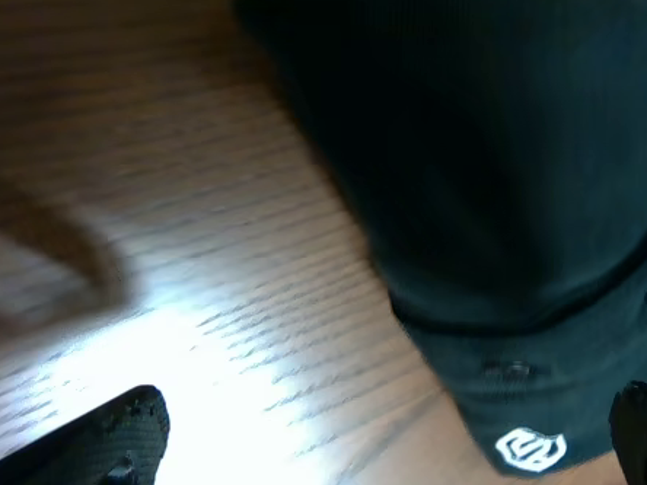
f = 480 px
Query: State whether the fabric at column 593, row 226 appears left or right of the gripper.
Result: right
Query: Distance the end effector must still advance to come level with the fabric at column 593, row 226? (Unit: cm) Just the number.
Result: 3.4
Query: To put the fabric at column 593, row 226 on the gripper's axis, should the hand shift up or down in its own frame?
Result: up
